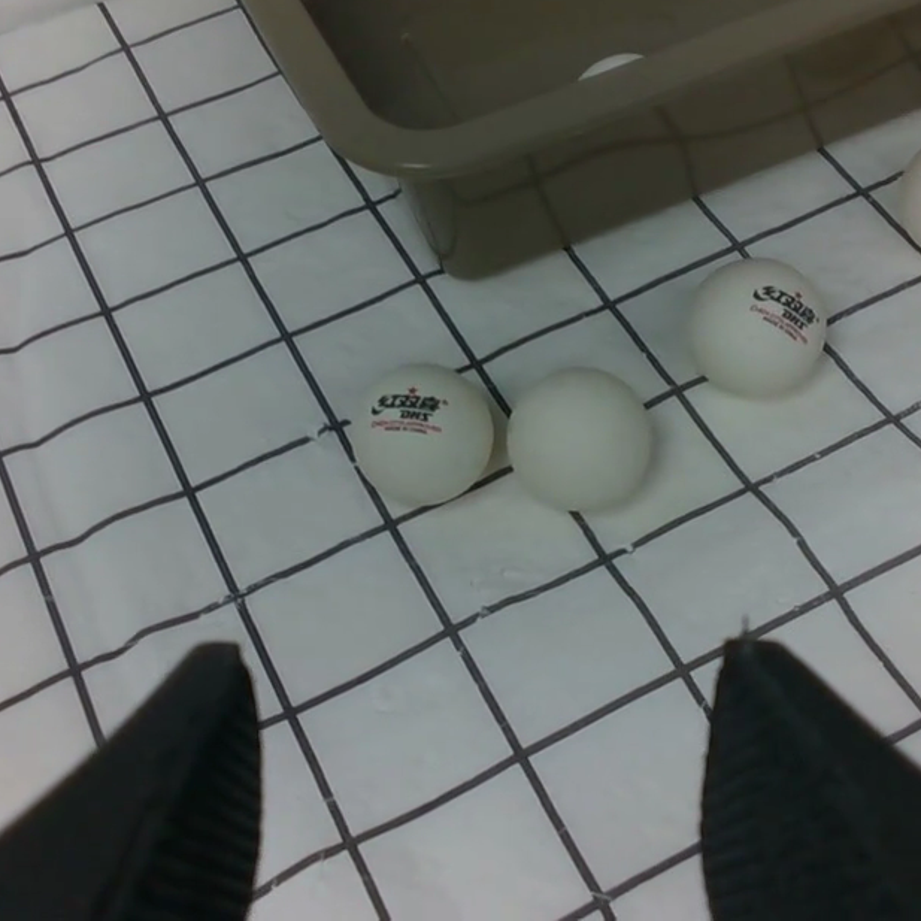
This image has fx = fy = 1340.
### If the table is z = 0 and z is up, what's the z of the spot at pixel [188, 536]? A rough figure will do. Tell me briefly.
Relative to the table, the height of the spot at pixel [188, 536] is 0.00 m.

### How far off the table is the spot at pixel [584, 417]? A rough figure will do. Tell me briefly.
The spot at pixel [584, 417] is 0.03 m above the table.

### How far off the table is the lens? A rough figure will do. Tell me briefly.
The lens's height over the table is 0.33 m.

